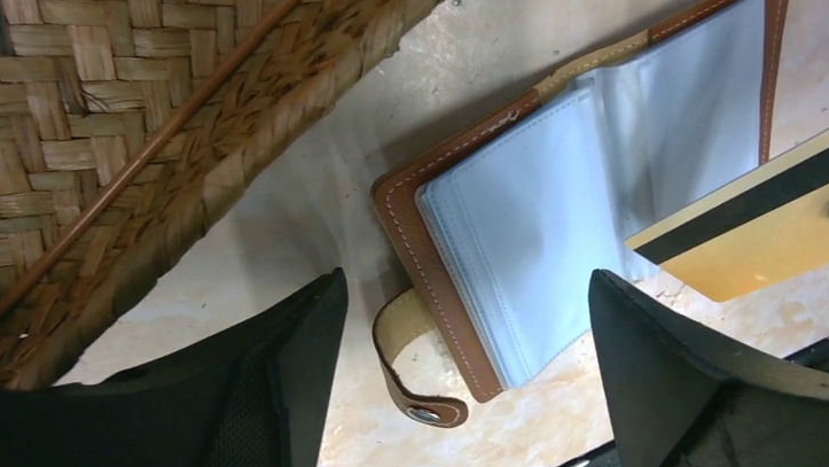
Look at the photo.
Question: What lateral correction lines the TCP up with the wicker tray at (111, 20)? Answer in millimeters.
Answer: 73 mm left.

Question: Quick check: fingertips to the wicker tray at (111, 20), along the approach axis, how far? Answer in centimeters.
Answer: 1.5 cm.

